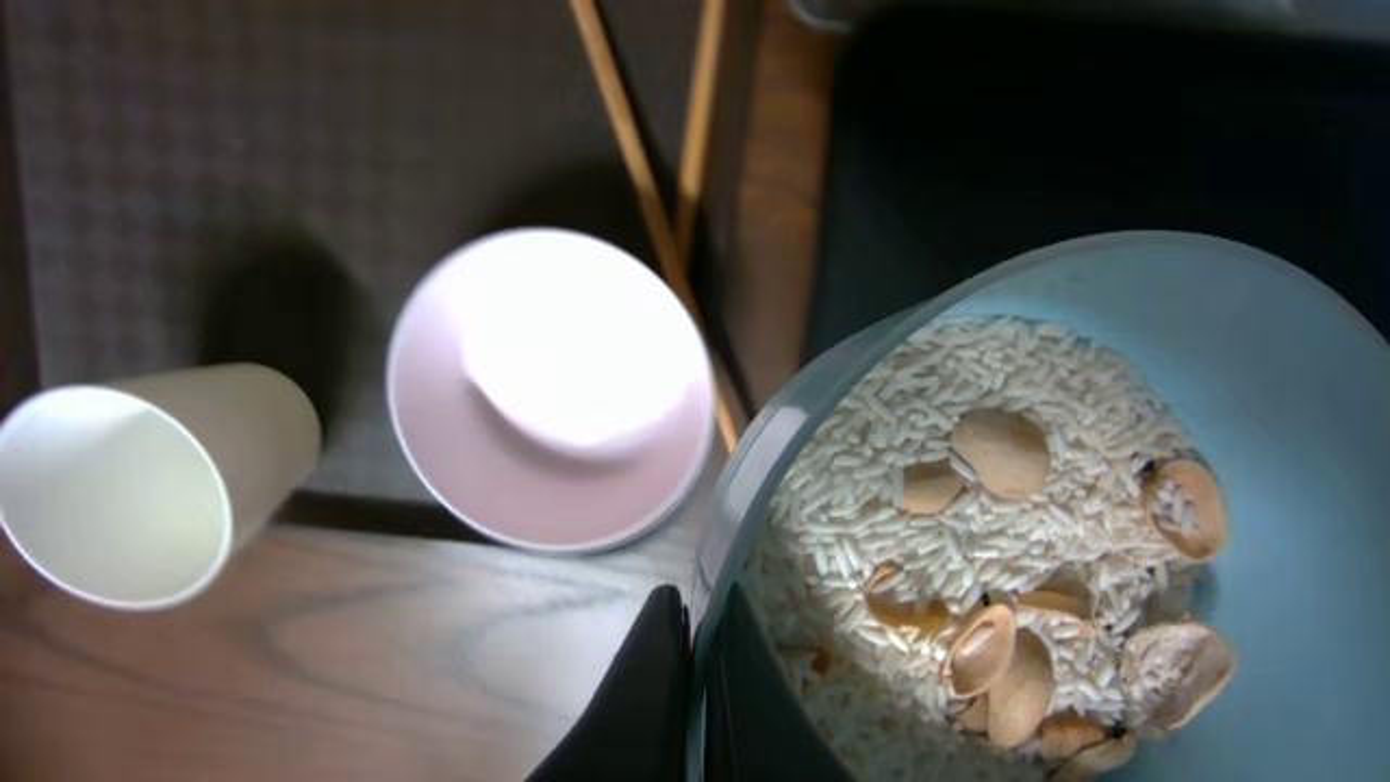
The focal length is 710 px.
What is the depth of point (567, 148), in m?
0.282
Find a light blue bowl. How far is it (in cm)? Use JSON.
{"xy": [1256, 350], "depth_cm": 11.6}
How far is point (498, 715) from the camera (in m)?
0.347
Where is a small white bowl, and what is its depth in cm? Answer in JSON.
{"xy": [548, 361], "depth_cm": 29.9}
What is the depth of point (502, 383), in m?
0.301
